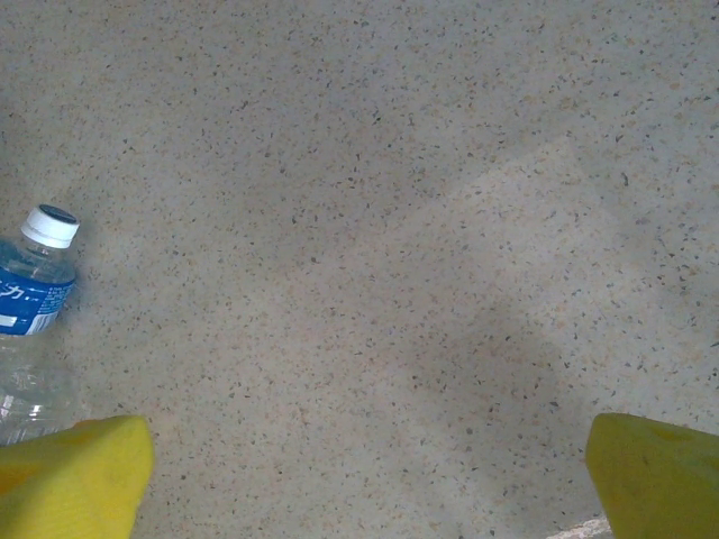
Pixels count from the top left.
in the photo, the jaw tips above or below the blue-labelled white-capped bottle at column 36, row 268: below
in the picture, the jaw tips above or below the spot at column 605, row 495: above
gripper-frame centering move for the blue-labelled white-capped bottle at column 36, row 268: 23.4 centimetres to the left and 6.2 centimetres down
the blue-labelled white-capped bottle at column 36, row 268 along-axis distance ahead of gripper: 21.1 centimetres
